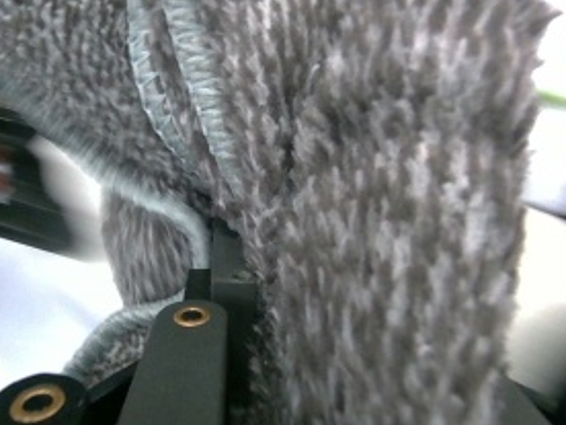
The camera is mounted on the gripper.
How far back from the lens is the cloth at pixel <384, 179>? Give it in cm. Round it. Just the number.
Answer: 6
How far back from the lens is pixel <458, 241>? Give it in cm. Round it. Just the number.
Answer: 6
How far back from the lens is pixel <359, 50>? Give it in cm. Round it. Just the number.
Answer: 7
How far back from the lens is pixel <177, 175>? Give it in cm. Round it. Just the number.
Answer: 10
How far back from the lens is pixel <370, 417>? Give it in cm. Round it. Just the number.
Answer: 6
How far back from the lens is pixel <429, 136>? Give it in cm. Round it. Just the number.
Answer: 6
